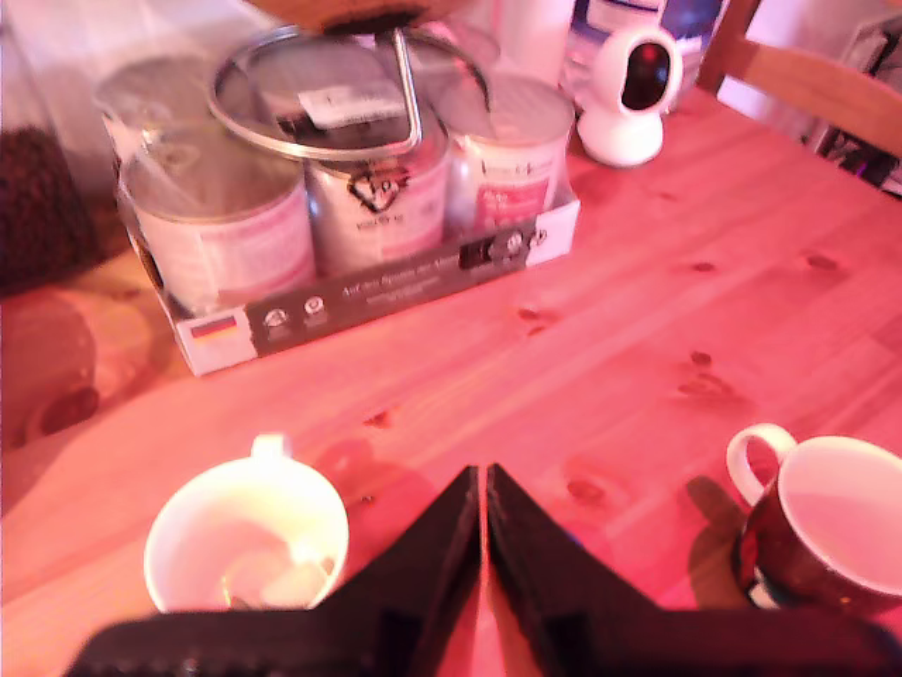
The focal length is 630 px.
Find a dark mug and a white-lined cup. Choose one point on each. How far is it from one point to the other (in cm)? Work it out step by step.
Dark mug: pixel (825, 533), depth ~ 34.0 cm
White-lined cup: pixel (248, 549), depth ~ 33.7 cm
Offset across the image ~ 30.5 cm
Depth offset = 34.0 - 33.7 = 0.3 cm
Total distance = sqrt(offset across the image**2 + depth offset**2) = sqrt(30.5**2 + 0.3**2) = 30.5 cm
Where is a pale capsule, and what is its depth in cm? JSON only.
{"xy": [285, 576], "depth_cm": 33.3}
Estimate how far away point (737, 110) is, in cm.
71.4
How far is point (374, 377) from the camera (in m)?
0.433
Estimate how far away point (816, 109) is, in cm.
76.7
